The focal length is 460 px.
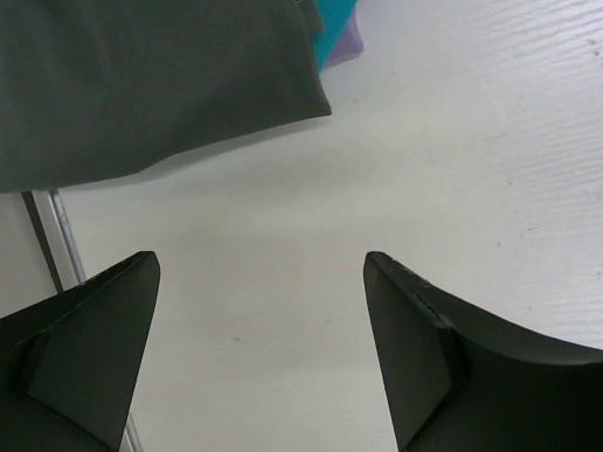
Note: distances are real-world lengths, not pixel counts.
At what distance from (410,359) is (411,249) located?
140mm

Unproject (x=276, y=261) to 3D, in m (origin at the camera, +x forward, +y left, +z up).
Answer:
(0.259, 0.015, -0.020)

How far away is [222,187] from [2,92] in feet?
0.383

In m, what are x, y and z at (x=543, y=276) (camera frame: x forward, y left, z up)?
(0.223, -0.115, -0.024)

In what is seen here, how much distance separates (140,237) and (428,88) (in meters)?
0.188

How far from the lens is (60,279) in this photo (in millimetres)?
311

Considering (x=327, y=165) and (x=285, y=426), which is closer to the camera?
(x=327, y=165)

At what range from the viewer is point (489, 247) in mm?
226

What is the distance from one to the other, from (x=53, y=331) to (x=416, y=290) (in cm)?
7.7

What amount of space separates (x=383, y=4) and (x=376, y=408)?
0.704ft

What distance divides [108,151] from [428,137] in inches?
5.95

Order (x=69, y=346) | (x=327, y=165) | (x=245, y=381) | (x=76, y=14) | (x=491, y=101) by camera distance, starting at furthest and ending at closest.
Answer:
(x=245, y=381) > (x=327, y=165) > (x=491, y=101) > (x=76, y=14) > (x=69, y=346)

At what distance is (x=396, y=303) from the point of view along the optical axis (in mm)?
113

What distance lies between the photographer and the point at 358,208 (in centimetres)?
23.9

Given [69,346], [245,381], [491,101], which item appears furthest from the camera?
[245,381]

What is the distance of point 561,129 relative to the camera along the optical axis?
0.205 m

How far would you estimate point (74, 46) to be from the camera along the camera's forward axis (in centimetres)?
18.7

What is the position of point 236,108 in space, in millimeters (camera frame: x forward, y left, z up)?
(188, 27, 49)

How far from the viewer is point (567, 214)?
0.213m

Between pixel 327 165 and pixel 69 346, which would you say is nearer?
pixel 69 346

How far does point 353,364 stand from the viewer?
263 millimetres

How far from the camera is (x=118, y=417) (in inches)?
4.50

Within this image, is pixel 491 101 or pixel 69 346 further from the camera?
pixel 491 101
